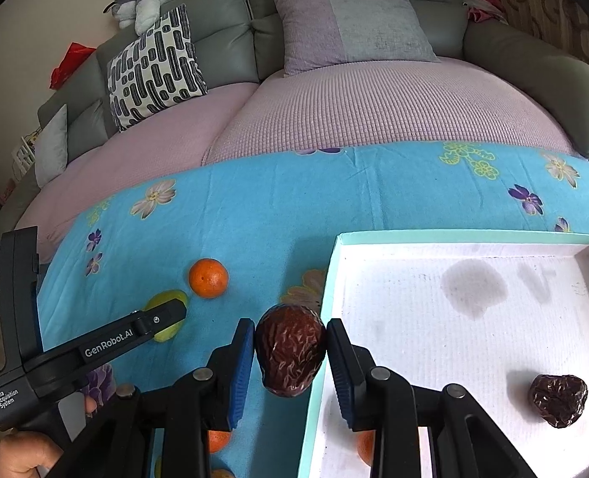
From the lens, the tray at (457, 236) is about 16.7 cm away.
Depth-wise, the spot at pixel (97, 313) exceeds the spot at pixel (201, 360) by 5.8 cm.
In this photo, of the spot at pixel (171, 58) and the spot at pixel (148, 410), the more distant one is the spot at pixel (171, 58).
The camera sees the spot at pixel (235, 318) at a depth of 20.1 cm.
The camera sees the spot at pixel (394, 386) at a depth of 6.7 cm.
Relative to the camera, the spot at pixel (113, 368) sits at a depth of 18.9 cm.
